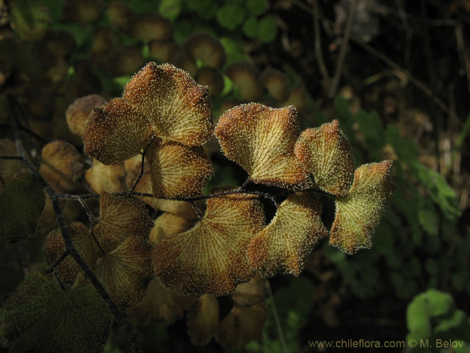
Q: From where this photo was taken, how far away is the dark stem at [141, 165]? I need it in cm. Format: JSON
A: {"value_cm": 8.6}
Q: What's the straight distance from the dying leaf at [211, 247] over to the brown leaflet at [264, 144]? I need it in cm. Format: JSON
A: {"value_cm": 1.6}
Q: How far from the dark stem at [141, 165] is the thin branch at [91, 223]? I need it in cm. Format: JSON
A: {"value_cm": 1.1}
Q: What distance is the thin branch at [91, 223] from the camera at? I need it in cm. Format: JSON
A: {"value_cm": 8.8}
